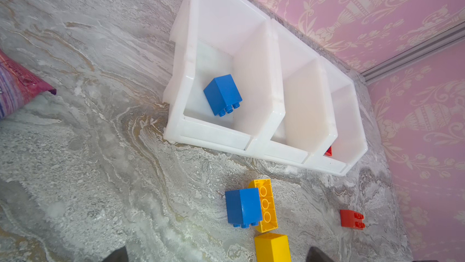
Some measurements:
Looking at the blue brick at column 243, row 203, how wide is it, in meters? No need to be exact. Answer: ~0.04 meters.
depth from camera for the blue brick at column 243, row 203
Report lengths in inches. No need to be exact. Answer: ~9 inches.
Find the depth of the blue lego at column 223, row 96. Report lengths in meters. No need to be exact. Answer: ~0.24 meters.
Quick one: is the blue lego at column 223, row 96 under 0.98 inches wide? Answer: Nope.
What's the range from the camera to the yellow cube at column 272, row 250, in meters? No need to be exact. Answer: ~0.23 meters.
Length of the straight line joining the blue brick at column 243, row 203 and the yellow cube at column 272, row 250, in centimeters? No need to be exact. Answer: ~7 centimeters.
